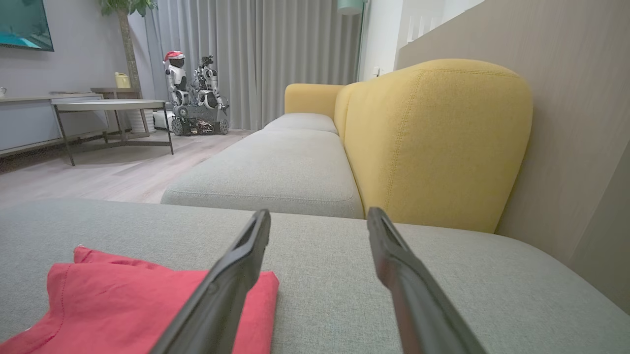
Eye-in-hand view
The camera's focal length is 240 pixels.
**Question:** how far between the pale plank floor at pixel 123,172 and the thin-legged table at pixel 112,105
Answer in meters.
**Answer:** It's about 0.513 m.

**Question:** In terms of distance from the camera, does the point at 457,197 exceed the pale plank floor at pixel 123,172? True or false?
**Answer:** False

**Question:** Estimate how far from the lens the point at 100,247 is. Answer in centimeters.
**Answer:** Maybe 32.6 cm.

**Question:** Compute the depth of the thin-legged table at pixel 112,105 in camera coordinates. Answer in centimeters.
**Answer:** 173.2 cm or so.

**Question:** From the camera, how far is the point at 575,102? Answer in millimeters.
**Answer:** Close to 428 mm.

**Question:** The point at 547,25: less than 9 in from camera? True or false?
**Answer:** False

